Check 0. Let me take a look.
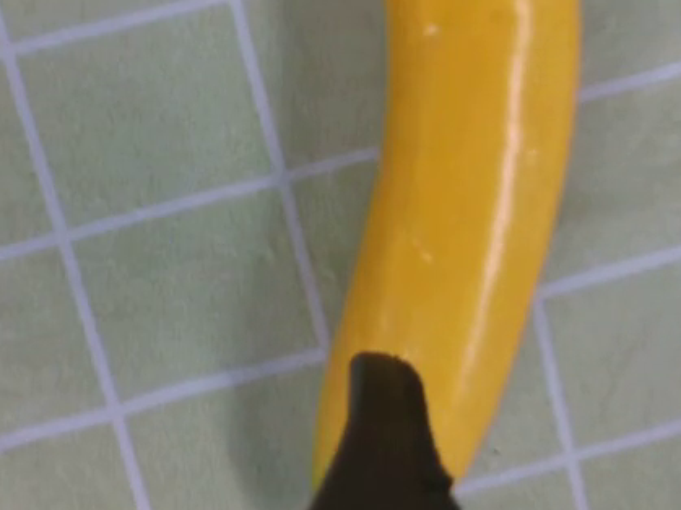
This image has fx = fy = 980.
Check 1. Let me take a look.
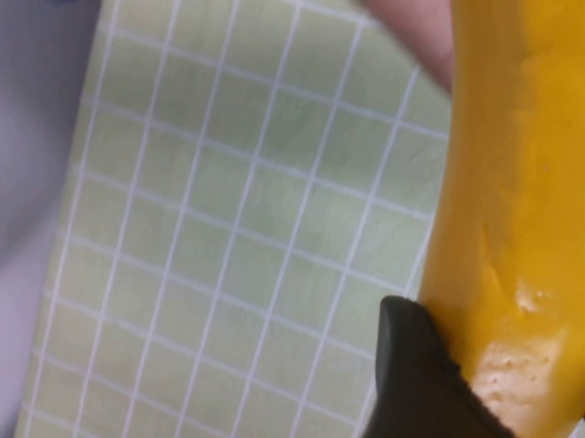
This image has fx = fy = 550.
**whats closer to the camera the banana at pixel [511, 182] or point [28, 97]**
the banana at pixel [511, 182]

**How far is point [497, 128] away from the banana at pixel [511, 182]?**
~0.9 centimeters

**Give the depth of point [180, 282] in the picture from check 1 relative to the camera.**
39.2 centimeters or so.

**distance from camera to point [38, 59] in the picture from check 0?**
20.5 centimeters or so.

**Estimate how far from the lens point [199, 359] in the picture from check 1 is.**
It's roughly 39.6 centimeters from the lens.

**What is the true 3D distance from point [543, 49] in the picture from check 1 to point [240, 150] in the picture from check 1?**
Estimated: 29.4 centimeters.

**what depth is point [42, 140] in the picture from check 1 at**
Estimated at 43.1 centimeters.

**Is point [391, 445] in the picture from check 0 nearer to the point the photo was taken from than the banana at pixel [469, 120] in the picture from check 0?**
yep

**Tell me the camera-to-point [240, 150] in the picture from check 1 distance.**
About 36.5 centimeters.

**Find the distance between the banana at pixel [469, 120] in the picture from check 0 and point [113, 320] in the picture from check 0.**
They're about 9.0 centimeters apart.

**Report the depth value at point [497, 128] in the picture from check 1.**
Estimated at 8.6 centimeters.

